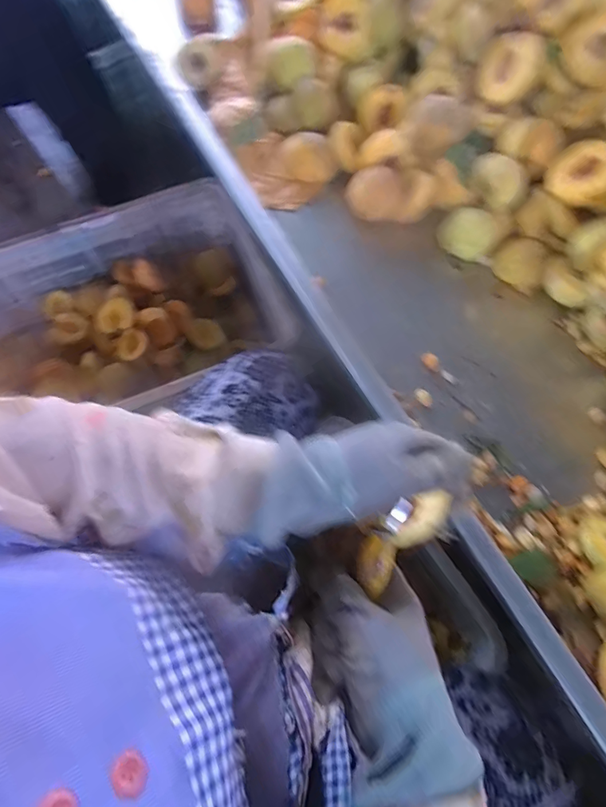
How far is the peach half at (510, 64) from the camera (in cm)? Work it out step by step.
Edge pixels: (506, 32), (506, 105)
True size ≈ 8.8 cm
Apparent size = 105 - 32 = 73 px
Focal length ≈ 440 px
Depth = focal length * true size / apparent size = 440 * 8.8 / 73 = 53.0 cm
